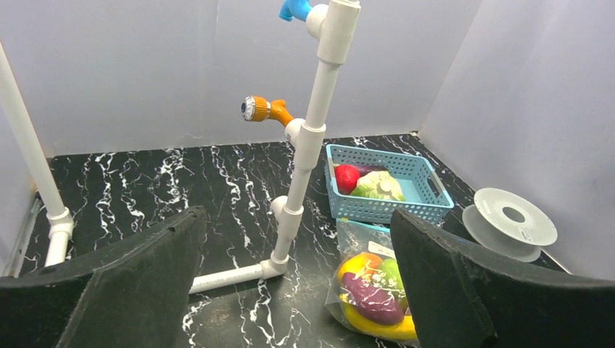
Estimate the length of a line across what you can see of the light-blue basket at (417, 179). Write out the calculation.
True size ≈ 30.7 cm
Edge pixels: (326, 180), (450, 196)
Size in the image = √((450 − 326)² + (196 − 180)²) = 125 px
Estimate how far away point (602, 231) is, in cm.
72.9
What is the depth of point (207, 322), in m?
0.508
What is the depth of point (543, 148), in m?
0.822
